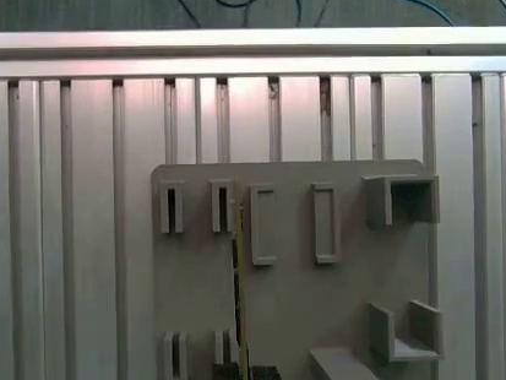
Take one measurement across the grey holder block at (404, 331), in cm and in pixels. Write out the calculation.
Actual size ≈ 4.9 cm
Edge pixels: (369, 334), (441, 329)
Apparent size = √((441 − 369)² + (334 − 329)²) = 72 px
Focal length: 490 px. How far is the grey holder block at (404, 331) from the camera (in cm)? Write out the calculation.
Depth = focal length × actual size ÷ apparent size = 490 × 4.9 ÷ 72 = 33.3 cm
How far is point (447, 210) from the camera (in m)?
0.373
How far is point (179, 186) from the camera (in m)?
0.341
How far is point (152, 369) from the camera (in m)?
0.367
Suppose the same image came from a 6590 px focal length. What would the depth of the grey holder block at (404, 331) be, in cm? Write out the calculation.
Depth = focal length × actual size ÷ apparent size = 6590 × 4.9 ÷ 72 = 448.5 cm
